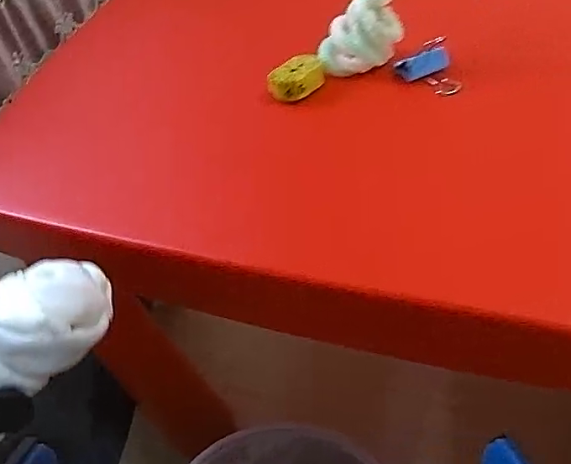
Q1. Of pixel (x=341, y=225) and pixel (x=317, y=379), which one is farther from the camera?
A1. pixel (x=317, y=379)

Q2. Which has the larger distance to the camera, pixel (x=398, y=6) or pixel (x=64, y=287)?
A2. pixel (x=398, y=6)

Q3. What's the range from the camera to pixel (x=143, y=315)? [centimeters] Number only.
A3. 43.3

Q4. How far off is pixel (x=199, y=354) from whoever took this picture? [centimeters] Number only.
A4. 70.7

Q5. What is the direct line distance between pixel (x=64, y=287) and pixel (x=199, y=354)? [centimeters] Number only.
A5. 58.9

